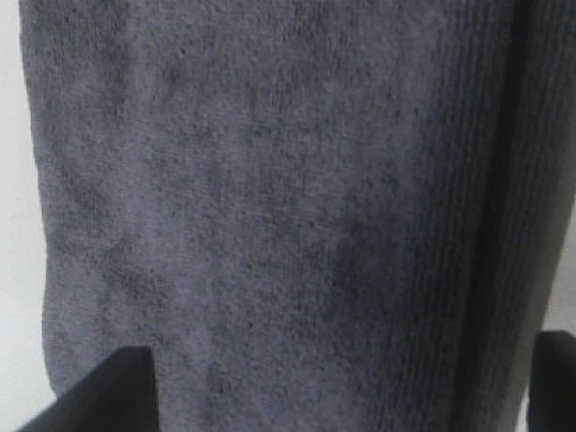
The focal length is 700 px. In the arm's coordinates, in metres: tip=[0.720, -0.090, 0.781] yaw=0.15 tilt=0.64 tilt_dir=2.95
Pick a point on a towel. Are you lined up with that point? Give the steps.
Towel: at (288, 94)
Spot straight below the gripper: (389, 357)
Error right in the image ≈ -0.029 m
Error up in the image ≈ 0.051 m
Image right, in the arm's axes = (cos(yaw), sin(yaw)) = (cos(0.15), sin(0.15)) = (0.989, 0.149)
Image up, in the arm's axes = (-sin(yaw), cos(yaw)) = (-0.149, 0.989)
Move = error right * image right + error up * image up = -0.029 * (0.989, 0.149) + 0.051 * (-0.149, 0.989) = (-0.036, 0.046) m
Goal = tip + move = (0.720, -0.090) + (-0.036, 0.046) = (0.684, -0.044) m
Length of the move = sqrt((-0.036)^2 + 0.046^2) = 0.058 m
Lined up (within 0.02 m)? 0.058 >= 0.02, so no
